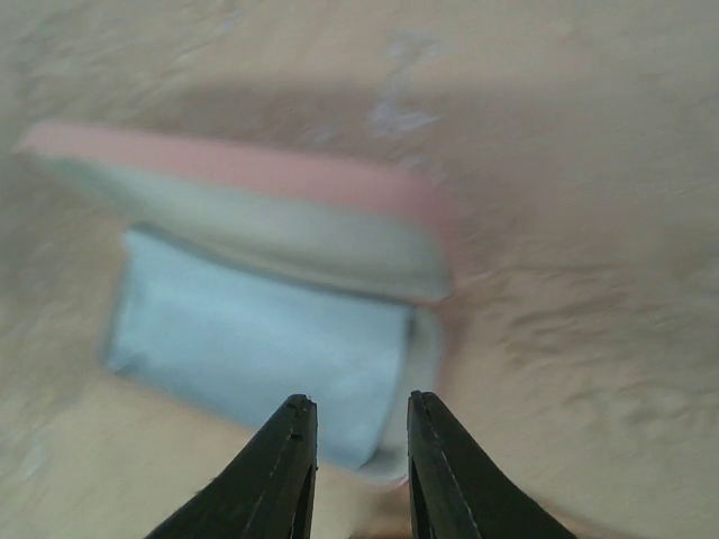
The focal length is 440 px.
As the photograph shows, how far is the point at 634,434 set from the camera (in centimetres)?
15.0

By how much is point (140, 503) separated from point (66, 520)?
44 millimetres

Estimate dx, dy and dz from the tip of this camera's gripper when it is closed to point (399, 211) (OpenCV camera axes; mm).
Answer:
(9, -47, 16)

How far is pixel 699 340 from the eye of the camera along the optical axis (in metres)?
0.150

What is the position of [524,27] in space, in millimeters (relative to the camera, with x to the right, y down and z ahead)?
(73, -107, 195)

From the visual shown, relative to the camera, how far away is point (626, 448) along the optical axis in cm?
15.0

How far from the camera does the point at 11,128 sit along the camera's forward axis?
0.942 feet

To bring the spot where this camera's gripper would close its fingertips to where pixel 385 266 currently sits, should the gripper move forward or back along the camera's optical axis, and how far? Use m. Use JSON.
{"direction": "forward", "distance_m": 0.063}

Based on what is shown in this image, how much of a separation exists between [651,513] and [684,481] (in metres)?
0.015

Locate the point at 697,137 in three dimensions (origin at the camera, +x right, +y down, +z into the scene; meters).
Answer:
(0.127, -0.049, 0.164)

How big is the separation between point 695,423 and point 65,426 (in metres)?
0.276

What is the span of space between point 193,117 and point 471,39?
0.150m

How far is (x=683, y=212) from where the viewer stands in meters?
0.160

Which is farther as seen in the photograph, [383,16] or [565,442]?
[383,16]

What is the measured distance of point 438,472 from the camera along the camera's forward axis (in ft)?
0.203

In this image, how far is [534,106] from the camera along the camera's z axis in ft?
0.609

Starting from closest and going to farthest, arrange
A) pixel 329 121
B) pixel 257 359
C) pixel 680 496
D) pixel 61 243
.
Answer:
pixel 680 496
pixel 257 359
pixel 329 121
pixel 61 243

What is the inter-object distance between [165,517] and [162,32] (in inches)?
10.47

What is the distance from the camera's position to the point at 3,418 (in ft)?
0.773

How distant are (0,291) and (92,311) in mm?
74

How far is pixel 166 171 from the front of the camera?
0.429 feet

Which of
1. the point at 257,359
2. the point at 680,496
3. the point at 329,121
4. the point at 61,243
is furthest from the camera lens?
the point at 61,243

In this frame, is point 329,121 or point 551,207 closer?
point 551,207

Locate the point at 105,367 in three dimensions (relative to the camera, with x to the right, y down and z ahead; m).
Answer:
(-0.130, 0.051, 0.223)

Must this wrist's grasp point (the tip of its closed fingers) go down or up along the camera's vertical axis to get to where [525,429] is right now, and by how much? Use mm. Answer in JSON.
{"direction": "down", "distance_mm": 26}

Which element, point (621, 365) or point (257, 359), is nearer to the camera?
point (621, 365)

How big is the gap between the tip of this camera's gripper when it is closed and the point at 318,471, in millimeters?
102
